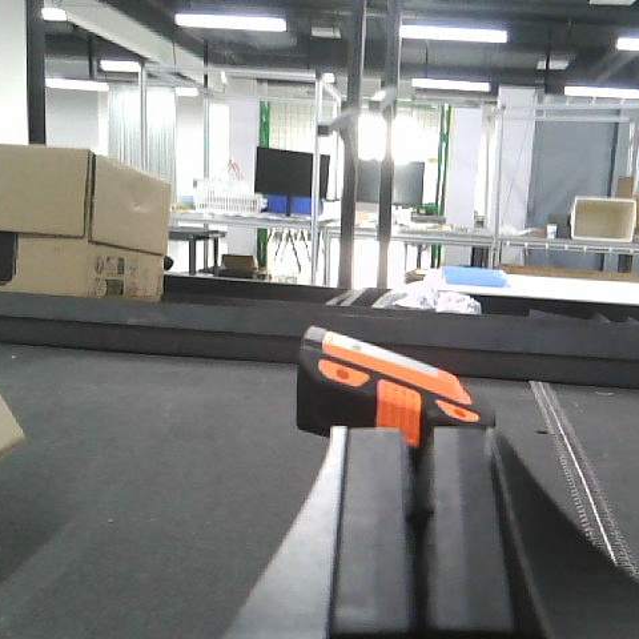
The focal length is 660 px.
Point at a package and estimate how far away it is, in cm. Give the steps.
Position in the image: (77, 218)
Endpoints: (75, 294), (81, 149)
Size in the image = √((81 − 75)² + (294 − 149)²) = 145 px
Actual size ≈ 21.3 cm
Depth = focal length × actual size / size in the image = 660 × 21.3 / 145 = 97.0 cm
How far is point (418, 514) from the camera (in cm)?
9.4
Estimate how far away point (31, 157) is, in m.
0.964
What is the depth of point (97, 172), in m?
0.985
